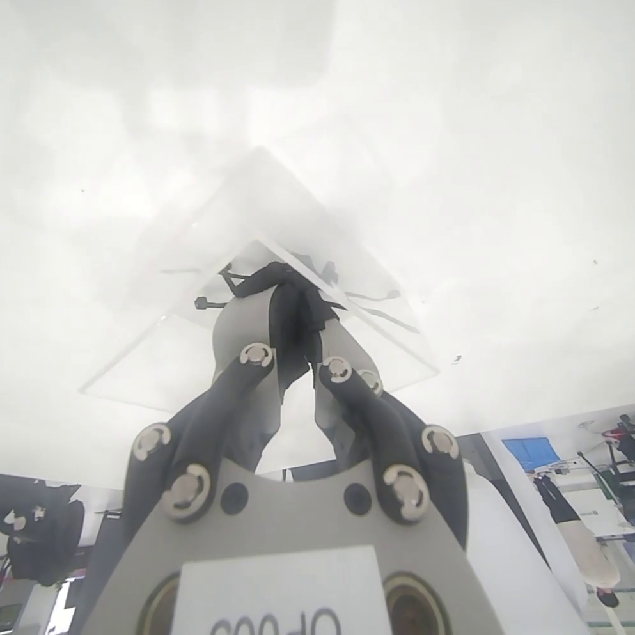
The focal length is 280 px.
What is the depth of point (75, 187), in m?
0.092
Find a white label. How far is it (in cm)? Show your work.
Position in the image: (312, 591)
Opposite edges: (178, 590), (382, 590)
Span in pixels = 382 - 178 = 204 px
Actual span ~ 3.4 cm
Distance from the camera = focal length * actual span / span in pixels = 280 * 3.4 / 204 = 4.7 cm
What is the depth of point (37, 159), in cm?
8.5
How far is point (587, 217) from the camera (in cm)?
11.4
